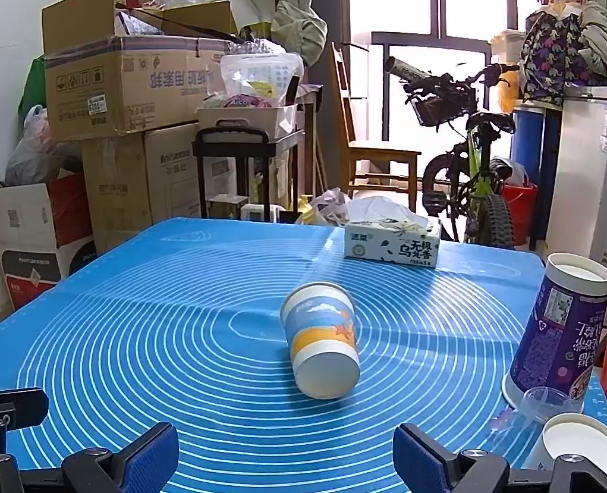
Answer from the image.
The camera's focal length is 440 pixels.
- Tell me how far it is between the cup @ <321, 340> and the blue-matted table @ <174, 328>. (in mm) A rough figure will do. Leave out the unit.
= 193
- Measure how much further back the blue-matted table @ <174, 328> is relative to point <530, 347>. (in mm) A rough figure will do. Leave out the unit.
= 138
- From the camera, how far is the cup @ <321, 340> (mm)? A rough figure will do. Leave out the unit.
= 333
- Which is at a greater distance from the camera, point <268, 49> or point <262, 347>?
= point <268, 49>
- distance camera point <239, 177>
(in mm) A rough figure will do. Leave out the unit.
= 1376
